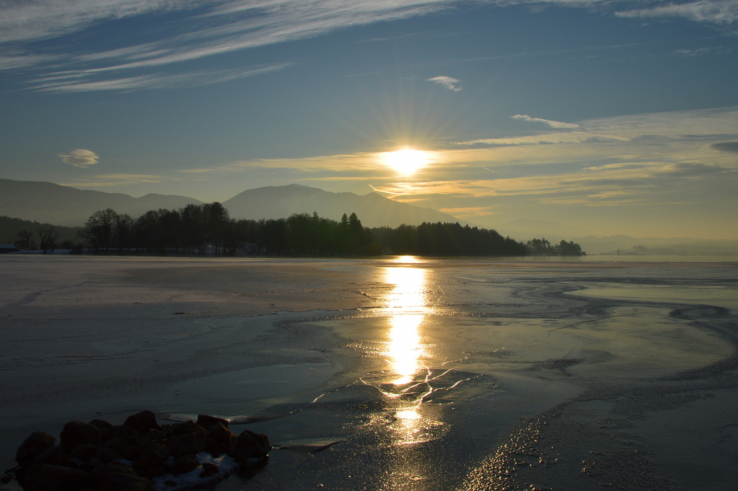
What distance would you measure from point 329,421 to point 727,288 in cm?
2301

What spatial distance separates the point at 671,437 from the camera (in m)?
5.35

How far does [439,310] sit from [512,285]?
10393mm

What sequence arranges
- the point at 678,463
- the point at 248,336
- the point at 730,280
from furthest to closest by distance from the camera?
the point at 730,280 > the point at 248,336 > the point at 678,463

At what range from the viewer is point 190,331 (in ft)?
34.6

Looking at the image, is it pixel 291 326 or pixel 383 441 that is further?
pixel 291 326

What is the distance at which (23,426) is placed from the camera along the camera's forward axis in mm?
5132

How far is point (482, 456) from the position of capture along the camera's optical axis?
4800mm

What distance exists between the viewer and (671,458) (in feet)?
15.9

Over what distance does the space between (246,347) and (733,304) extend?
50.1 ft

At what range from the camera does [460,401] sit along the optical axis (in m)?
6.39

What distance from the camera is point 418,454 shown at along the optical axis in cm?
482

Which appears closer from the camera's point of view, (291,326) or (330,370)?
(330,370)

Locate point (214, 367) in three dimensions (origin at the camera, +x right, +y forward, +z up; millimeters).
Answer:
(-2379, 7788, -1871)

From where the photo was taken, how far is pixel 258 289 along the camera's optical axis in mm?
20113

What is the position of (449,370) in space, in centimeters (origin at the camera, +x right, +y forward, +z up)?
(121, 794, -190)

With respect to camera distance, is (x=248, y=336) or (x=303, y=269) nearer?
(x=248, y=336)

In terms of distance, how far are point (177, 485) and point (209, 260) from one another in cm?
6282

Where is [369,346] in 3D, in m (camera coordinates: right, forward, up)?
(0.00, 9.59, -1.87)

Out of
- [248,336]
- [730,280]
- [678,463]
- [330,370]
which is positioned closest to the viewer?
[678,463]

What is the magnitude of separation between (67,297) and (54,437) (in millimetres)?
12444

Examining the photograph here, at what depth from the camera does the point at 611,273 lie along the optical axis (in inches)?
1417

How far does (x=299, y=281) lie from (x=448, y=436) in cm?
2078
